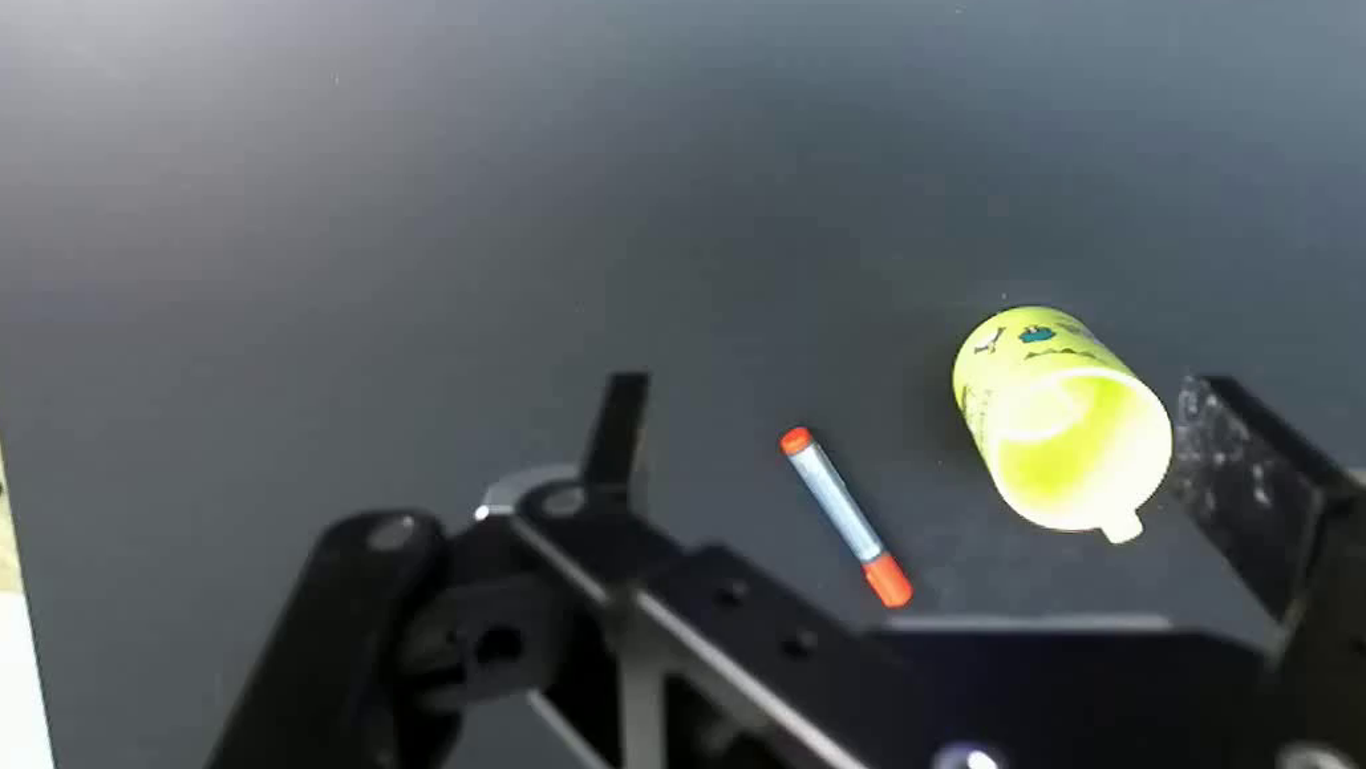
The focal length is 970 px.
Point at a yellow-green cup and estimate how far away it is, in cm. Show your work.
Location: (1066, 419)
Edge pixels: (967, 339), (1141, 505)
Size in the image = √((1141 - 967)² + (505 - 339)²) = 240 px
True size ≈ 12.2 cm
Depth = focal length × true size / size in the image = 970 × 12.2 / 240 = 49.3 cm
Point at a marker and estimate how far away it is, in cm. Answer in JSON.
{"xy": [806, 454], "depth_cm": 55.7}
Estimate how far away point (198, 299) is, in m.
0.55
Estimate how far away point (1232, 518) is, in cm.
14.2
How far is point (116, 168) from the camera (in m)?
0.53
